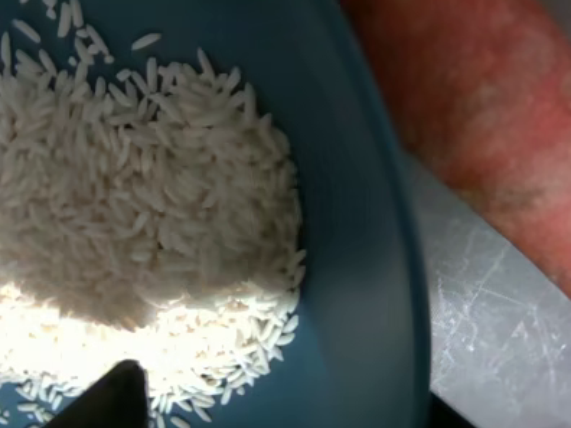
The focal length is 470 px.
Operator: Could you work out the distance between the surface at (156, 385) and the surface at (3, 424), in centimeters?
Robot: About 6cm.
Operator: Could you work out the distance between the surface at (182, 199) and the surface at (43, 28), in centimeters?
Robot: About 4cm.
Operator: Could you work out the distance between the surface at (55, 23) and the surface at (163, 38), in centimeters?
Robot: About 2cm.
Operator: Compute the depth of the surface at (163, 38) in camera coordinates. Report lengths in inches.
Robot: Roughly 3in from the viewpoint.
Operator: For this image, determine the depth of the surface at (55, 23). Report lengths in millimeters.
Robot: Maybe 89mm.
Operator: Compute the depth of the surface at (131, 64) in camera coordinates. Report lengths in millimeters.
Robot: 90mm from the camera.
